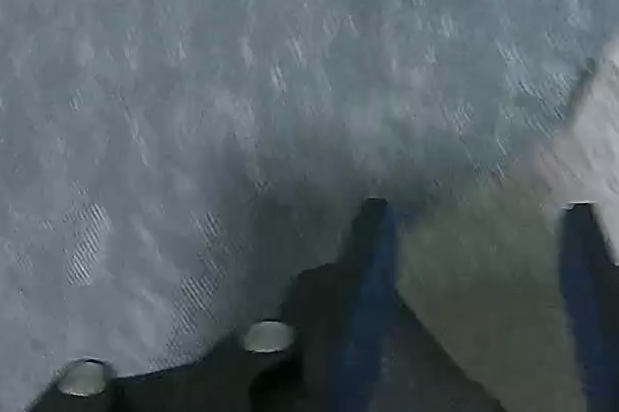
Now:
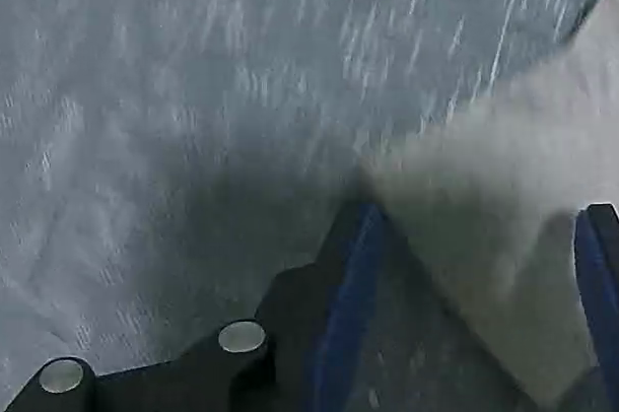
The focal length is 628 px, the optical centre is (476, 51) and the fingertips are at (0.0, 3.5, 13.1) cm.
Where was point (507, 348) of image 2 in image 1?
out of view
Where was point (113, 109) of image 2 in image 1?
[139, 212]
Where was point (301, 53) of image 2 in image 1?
[311, 148]
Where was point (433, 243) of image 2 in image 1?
[449, 323]
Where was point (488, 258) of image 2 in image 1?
[503, 336]
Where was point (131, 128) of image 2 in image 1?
[158, 230]
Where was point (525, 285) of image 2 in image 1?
[540, 357]
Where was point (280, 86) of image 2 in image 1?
[294, 183]
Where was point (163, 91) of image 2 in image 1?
[184, 197]
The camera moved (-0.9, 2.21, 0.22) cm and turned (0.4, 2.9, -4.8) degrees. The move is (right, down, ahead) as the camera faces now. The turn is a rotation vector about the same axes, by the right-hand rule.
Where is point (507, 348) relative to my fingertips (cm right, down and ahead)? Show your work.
Match in image 1: out of view, so can't triangulate
Estimated depth ≈ 13.9 cm
Right of the camera ≈ 0.8 cm
Down from the camera ≈ 7.2 cm
From the fingertips = (right, down, depth) - fingertips = (0.8, 7.2, 13.9) - (0.0, 3.5, 13.1) = (0.8, 3.7, 0.8) cm
Between the fingers? no
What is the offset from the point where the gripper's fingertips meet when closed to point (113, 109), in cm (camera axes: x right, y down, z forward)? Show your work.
Match in image 1: (139, 212)
Lens distortion: too large to triangulate
Estimated depth ≈ 14.3 cm
Right of the camera ≈ -9.4 cm
Down from the camera ≈ 1.5 cm
From the fingertips = (right, down, depth) - fingertips = (-9.4, 1.5, 14.3) - (0.0, 3.5, 13.1) = (-9.4, -2.0, 1.2) cm
Between the fingers? no
